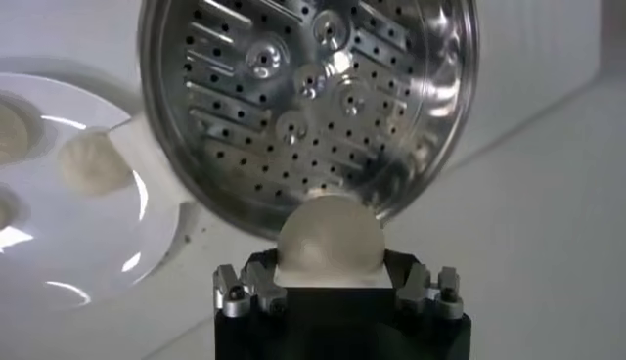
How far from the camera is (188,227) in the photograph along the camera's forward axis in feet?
1.634

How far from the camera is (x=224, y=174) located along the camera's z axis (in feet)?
1.112

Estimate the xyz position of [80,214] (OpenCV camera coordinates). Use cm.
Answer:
(-32.6, 4.6, 43.9)

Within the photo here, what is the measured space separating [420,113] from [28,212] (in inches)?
20.36

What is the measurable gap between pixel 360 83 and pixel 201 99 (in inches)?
6.58

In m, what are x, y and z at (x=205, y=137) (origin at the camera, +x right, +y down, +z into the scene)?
(-0.111, -0.044, 0.321)

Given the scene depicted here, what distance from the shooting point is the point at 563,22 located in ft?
1.921

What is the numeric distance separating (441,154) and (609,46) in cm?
60.9

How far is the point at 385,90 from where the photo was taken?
364mm

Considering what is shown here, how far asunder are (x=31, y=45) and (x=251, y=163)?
290mm

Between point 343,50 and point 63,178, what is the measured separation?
0.393m

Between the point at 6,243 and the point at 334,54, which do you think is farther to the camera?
the point at 6,243

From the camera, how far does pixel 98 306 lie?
0.498 metres

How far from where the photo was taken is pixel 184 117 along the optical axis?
0.306 m

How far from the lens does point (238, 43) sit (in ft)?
0.987

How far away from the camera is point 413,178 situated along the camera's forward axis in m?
0.338

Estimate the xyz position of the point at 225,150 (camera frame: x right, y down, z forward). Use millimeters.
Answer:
(-94, -32, 332)

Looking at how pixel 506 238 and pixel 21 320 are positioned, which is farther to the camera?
pixel 506 238

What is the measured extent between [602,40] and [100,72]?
2.882 ft

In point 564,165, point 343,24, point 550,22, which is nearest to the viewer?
point 343,24

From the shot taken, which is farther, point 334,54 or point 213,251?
point 213,251

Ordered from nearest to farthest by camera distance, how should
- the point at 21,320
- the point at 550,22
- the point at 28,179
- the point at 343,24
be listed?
the point at 343,24 → the point at 28,179 → the point at 21,320 → the point at 550,22

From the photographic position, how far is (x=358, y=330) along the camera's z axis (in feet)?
0.443
